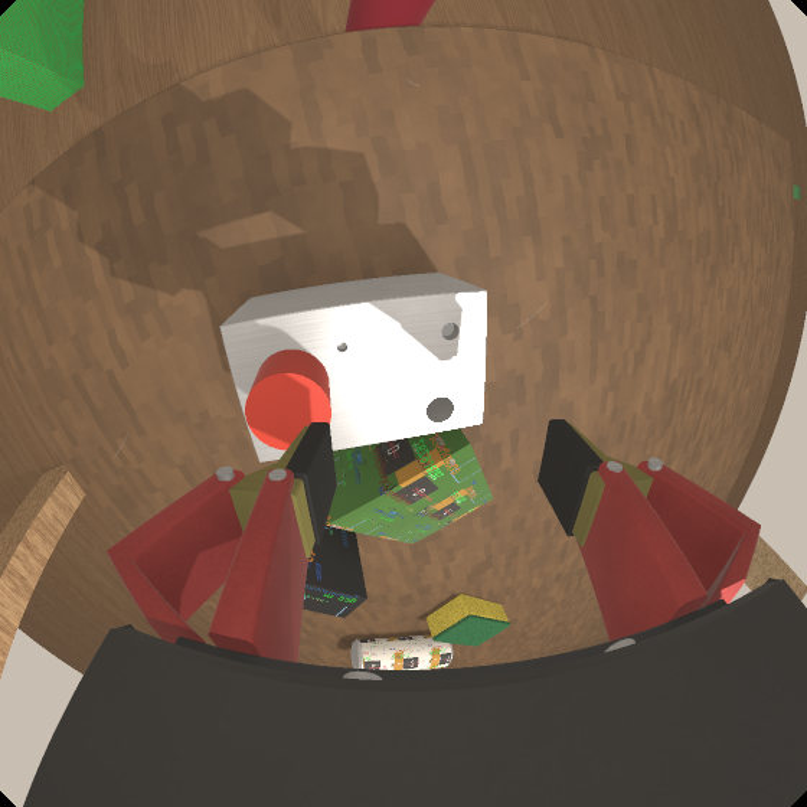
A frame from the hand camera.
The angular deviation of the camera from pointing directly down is 30 degrees.
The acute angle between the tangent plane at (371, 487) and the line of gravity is 0 degrees.
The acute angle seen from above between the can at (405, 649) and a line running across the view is 16 degrees.
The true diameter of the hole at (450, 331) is 8 mm.
